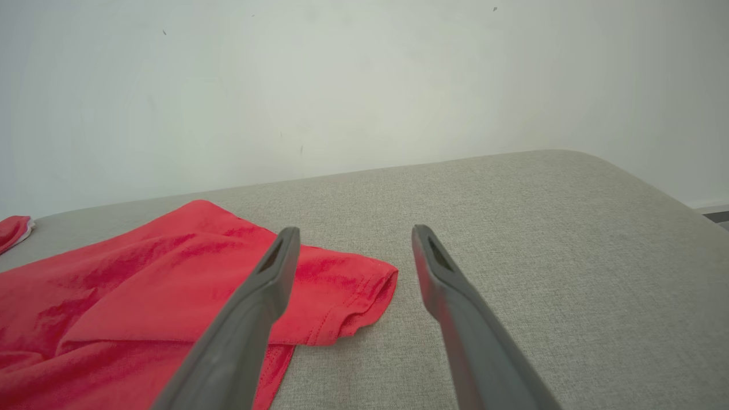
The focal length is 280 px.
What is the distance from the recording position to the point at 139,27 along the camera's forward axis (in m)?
0.500

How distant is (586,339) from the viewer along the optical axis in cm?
17.6

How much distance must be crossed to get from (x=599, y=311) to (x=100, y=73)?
32.28 inches

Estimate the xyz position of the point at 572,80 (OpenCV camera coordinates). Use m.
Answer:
(0.392, -0.235, 0.535)

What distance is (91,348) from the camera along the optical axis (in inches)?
7.46

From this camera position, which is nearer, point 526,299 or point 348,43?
point 526,299

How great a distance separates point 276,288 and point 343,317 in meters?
0.110

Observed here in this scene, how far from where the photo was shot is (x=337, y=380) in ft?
0.573

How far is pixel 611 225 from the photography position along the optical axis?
0.877ft

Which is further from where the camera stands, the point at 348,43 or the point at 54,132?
the point at 54,132

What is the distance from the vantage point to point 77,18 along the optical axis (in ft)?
1.615

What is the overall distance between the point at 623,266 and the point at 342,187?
12.43 inches

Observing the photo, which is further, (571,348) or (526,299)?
(526,299)

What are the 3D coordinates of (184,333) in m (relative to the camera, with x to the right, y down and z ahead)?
(-0.126, 0.090, 0.189)

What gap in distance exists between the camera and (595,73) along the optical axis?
1.735 feet

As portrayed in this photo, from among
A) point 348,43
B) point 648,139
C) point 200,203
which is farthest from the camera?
point 648,139

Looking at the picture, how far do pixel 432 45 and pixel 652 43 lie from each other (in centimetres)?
40.6

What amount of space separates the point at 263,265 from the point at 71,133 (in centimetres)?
78.9

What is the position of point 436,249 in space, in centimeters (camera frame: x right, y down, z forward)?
(2.5, 1.5, 9.6)

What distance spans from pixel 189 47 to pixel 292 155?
0.835 ft

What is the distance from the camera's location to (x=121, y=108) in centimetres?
56.4

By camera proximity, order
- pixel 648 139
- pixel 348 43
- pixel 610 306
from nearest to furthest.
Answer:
pixel 610 306 < pixel 348 43 < pixel 648 139

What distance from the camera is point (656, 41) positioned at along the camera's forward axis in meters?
0.499
